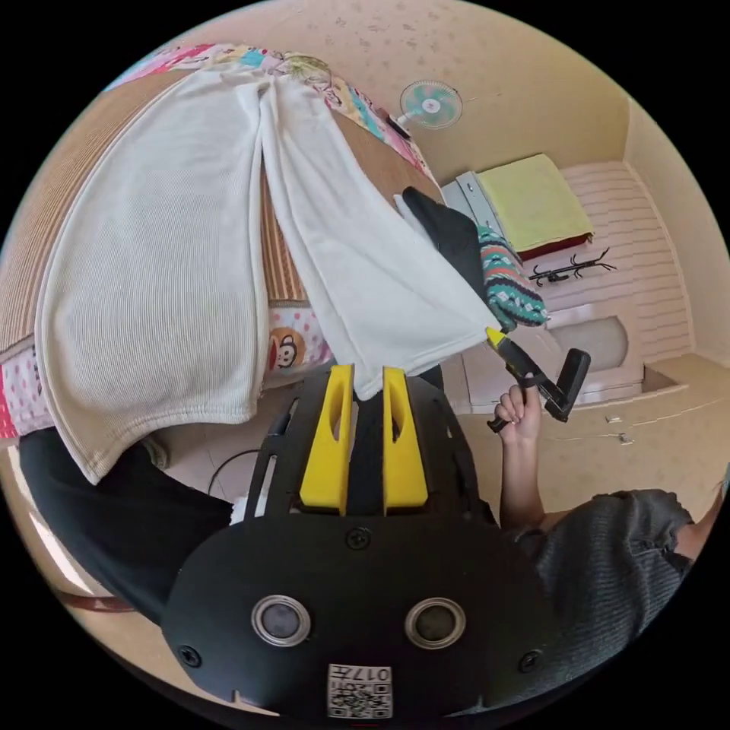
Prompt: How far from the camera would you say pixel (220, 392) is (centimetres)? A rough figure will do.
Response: 20cm

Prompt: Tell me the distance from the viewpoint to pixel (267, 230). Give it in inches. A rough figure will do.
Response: 9in

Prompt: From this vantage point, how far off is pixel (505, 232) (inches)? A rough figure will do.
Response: 55in

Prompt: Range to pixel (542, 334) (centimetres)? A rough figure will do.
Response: 169cm

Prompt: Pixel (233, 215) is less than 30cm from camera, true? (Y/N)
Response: Y

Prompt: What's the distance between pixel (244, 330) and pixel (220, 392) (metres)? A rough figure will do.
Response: 0.07m

